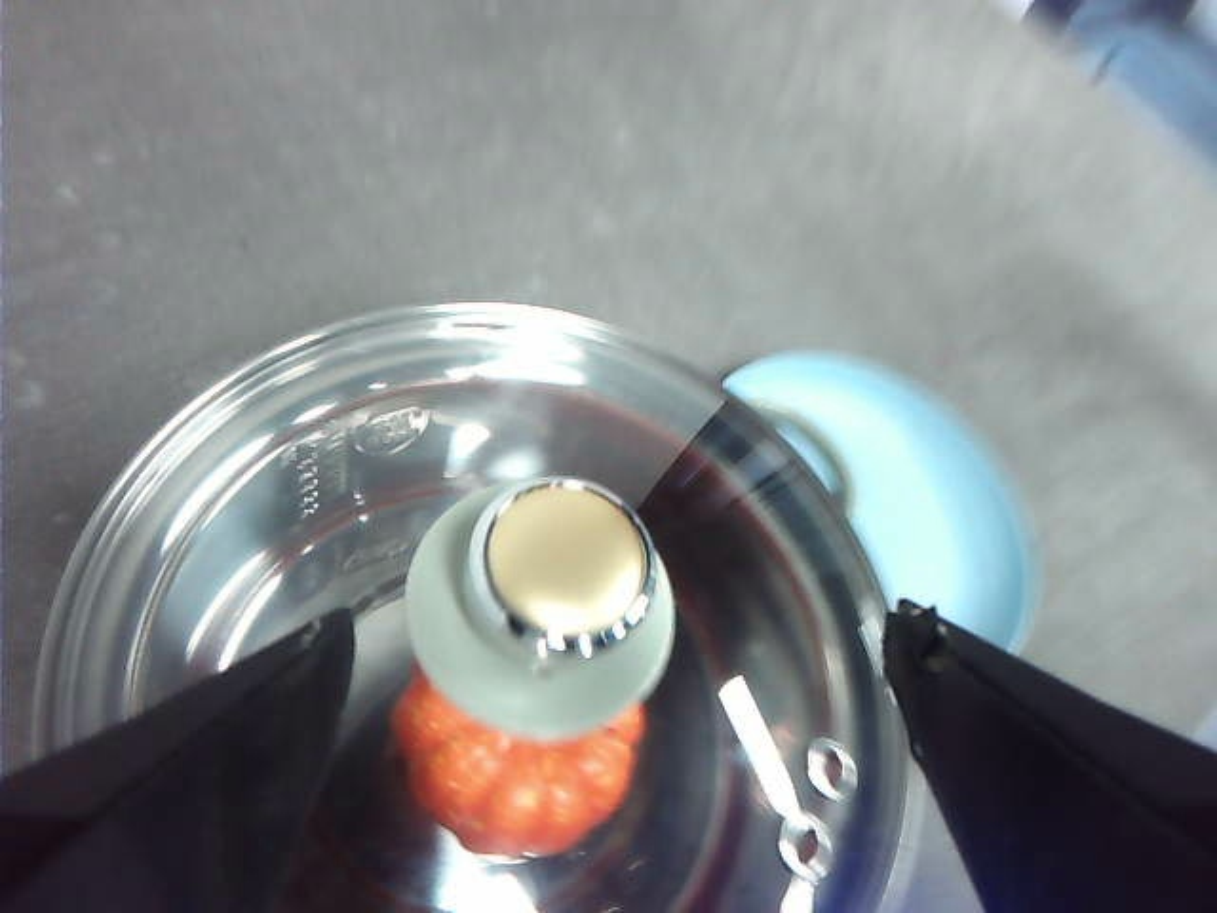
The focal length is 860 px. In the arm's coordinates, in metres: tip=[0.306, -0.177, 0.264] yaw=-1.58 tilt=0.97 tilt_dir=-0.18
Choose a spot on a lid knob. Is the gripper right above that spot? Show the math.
Lid knob: at (554, 590)
Going straight down, the gripper lands at: (497, 839)
Gap right in the picture: about -0.001 m
Gap up in the picture: about 0.034 m
Picture right, in the arm's axes = (cos(yaw), sin(yaw)) = (cos(-1.58), sin(-1.58)) = (-0.009, -1.000)
Picture up, in the arm's axes = (-sin(yaw), cos(yaw)) = (1.000, -0.009)
Move = gap right * picture right + gap up * picture up = -0.001 * (-0.009, -1.000) + 0.034 * (1.000, -0.009) = (0.034, 0.001) m
Target = tip + move = (0.306, -0.177) + (0.034, 0.001) = (0.340, -0.176) m
Length of the move = sqrt(0.034^2 + 0.001^2) = 0.034 m
Lined up (within 0.02 m)? 0.034 >= 0.02, so no
